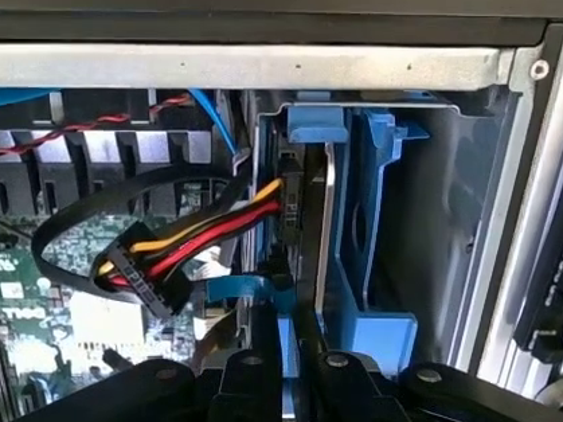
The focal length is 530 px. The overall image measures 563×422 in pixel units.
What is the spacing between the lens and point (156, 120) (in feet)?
0.663

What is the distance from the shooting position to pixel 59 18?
0.119 meters

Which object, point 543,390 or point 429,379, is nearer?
point 429,379

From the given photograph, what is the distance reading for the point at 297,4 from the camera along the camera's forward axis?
0.122m

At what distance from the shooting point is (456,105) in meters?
0.155

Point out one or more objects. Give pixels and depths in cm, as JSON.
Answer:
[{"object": "disk", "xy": [313, 235], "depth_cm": 17.7}]

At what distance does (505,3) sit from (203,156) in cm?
12.6

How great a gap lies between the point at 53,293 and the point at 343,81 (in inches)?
10.66

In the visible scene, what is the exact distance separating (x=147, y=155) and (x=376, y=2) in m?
0.123

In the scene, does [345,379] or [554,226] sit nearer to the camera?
[345,379]

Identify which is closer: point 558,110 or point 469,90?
point 469,90

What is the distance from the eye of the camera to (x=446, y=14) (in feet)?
0.415

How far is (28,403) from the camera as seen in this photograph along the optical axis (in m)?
0.372

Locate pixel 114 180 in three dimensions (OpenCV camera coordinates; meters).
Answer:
(-0.071, -0.013, 0.220)

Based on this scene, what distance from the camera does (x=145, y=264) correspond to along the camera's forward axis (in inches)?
5.22

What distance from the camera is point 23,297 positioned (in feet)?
1.097

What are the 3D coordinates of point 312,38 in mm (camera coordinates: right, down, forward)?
(8, -42, 128)

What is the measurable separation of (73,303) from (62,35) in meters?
0.248
